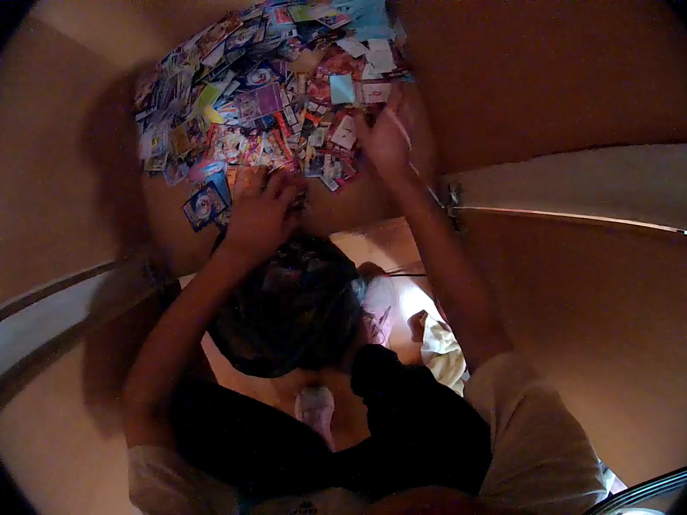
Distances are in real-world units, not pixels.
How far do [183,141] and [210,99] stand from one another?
3.70 inches

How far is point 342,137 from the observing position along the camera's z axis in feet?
1.411

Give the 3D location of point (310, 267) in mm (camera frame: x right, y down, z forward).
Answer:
(-58, 17, 471)

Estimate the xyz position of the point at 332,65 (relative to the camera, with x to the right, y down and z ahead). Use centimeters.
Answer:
(-2.3, -36.2, 40.3)

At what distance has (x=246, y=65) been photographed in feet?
1.229

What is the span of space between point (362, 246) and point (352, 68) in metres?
0.386

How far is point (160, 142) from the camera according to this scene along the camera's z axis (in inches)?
15.45

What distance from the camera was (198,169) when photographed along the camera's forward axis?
1.374ft

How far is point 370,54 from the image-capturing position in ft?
1.306

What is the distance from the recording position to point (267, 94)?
1.312ft

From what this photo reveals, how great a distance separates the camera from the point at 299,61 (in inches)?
15.54

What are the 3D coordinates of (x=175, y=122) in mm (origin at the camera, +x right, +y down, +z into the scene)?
(-329, -259, 387)

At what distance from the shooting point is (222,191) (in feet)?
1.417

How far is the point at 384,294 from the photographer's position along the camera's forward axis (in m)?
0.576
